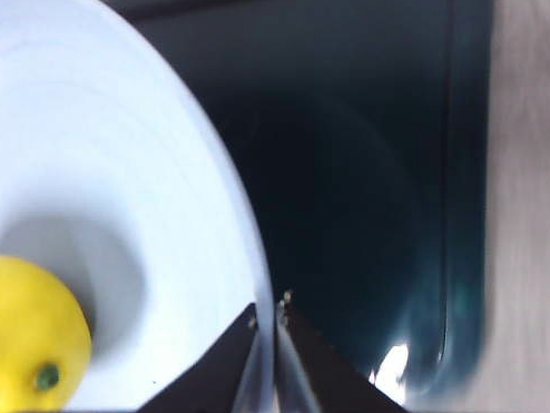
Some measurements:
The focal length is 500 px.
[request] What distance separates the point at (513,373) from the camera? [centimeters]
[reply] Close to 17.6 cm.
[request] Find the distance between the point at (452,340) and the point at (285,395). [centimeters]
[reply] Straight line: 9.6 cm.
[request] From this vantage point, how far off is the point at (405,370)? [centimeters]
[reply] The point at (405,370) sits about 18.9 cm away.
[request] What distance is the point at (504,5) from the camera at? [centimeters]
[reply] I'd say 17.4 cm.
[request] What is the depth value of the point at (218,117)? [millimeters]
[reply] Somewhere near 219 mm.
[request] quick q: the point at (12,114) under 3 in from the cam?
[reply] no
